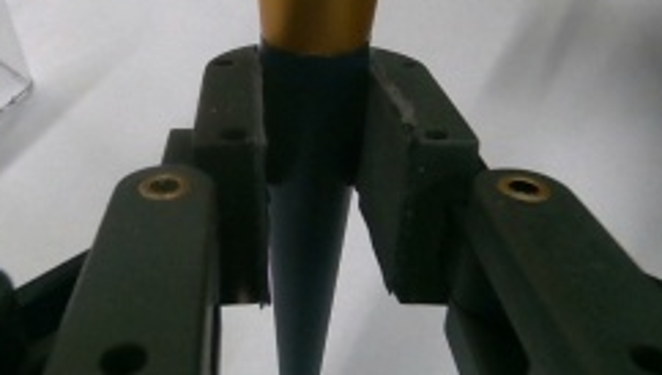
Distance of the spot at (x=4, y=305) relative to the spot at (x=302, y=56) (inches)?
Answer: 2.3 inches
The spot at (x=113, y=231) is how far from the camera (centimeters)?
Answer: 6.8 centimeters
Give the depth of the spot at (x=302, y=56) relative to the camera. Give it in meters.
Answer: 0.096 meters
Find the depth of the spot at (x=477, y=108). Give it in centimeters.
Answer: 27.0 centimeters
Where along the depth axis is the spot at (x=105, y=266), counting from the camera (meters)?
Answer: 0.062 meters
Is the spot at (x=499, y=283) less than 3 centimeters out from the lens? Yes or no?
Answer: No
